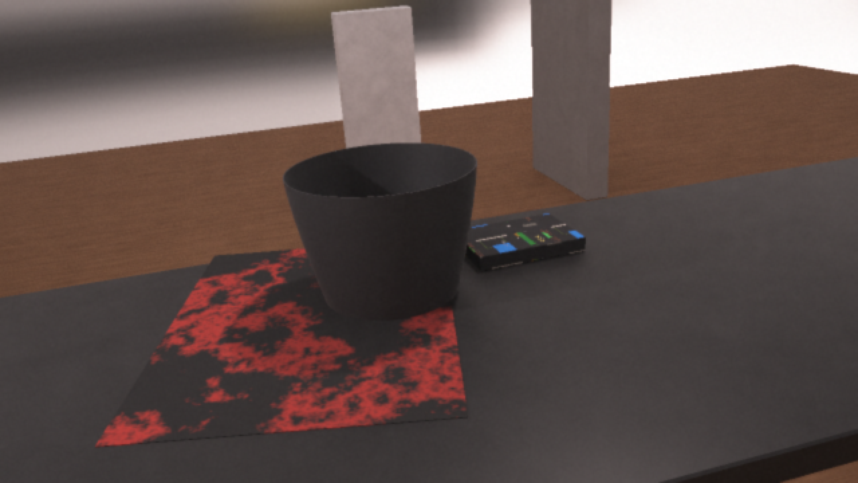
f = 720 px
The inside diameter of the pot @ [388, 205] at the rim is 19.3 cm.
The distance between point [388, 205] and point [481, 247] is 21.1 cm.
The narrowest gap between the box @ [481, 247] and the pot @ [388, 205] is 2.7 cm.
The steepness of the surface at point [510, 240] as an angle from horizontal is 0 degrees.
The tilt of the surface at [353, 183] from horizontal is 81 degrees.
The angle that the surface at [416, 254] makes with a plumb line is 11 degrees.
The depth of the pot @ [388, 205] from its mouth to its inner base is 13.2 cm.
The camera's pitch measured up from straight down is 68 degrees.
